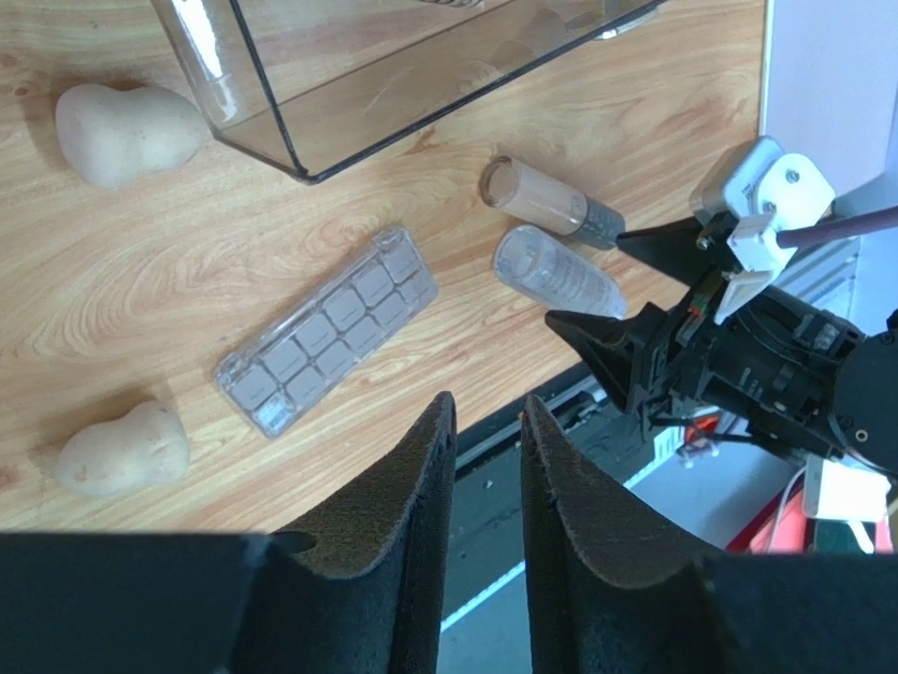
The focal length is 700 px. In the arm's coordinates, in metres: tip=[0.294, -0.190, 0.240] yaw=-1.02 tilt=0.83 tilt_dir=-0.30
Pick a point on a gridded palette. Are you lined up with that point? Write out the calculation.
Gridded palette: at (288, 364)
Going straight down, the gripper lands at: (165, 216)
Error right in the picture ≈ 0.048 m
Error up in the picture ≈ -0.085 m
Picture right, in the arm's axes = (cos(yaw), sin(yaw)) = (cos(-1.02), sin(-1.02)) = (0.523, -0.852)
Picture up, in the arm's axes = (-sin(yaw), cos(yaw)) = (0.852, 0.523)
Move = error right * picture right + error up * picture up = 0.048 * (0.523, -0.852) + (-0.085) * (0.852, 0.523) = (-0.047, -0.085) m
Goal = tip + move = (0.294, -0.190) + (-0.047, -0.085) = (0.247, -0.275) m
Distance to move = sqrt((-0.047)^2 + (-0.085)^2) = 0.097 m
Lined up (within 0.02 m)? 0.097 >= 0.02, so no
